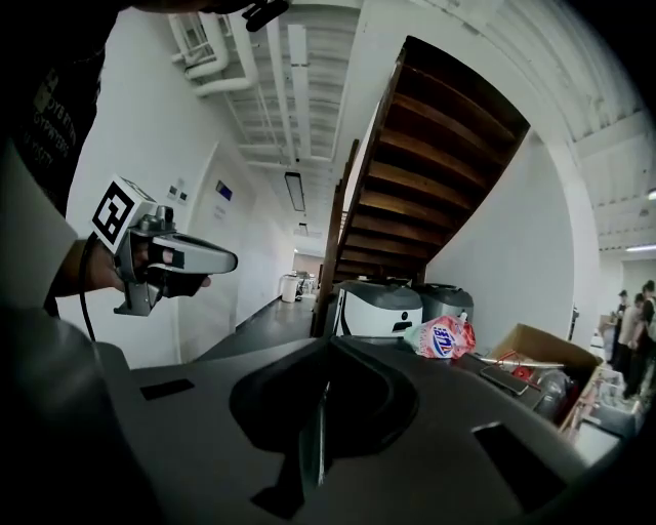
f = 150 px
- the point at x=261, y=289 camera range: 3.20 meters
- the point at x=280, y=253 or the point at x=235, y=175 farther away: the point at x=280, y=253
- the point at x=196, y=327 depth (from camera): 1.19 meters
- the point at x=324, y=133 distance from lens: 1.41 meters
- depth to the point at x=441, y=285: 1.25 meters
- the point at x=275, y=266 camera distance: 4.07 meters
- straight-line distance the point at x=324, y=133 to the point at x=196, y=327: 2.43 meters
